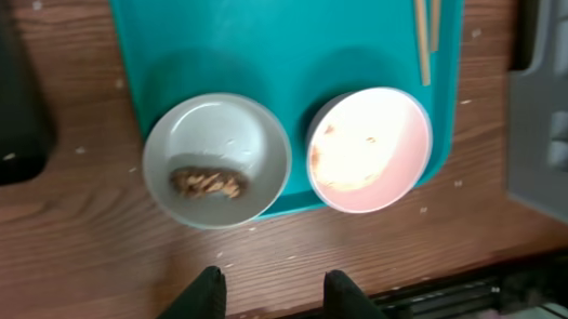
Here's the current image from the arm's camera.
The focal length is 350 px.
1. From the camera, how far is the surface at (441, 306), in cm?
That's 46.1 centimetres.
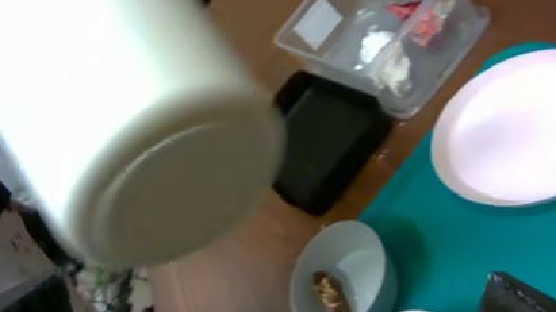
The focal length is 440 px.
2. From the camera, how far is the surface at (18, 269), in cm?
That's 34.9 centimetres.
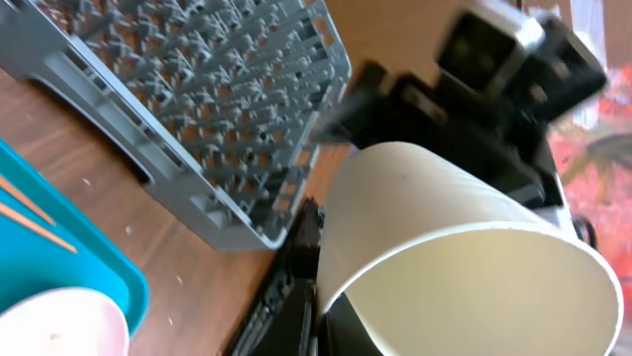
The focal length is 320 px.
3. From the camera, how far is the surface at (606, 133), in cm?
That's 83.8 centimetres.
